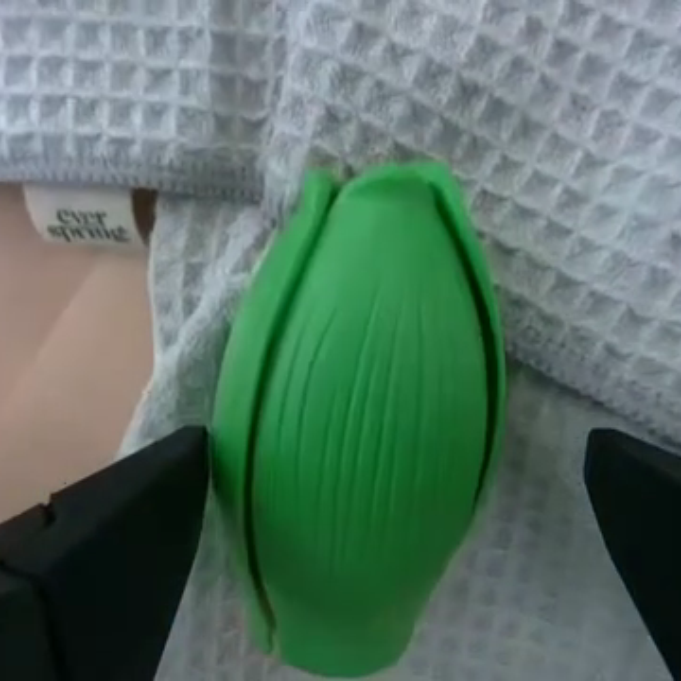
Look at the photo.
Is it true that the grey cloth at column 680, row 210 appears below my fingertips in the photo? no
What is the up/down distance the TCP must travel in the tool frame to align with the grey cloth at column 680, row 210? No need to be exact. up: 41mm
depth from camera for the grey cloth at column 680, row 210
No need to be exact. about 104mm
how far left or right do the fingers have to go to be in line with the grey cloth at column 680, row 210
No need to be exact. right: 47mm
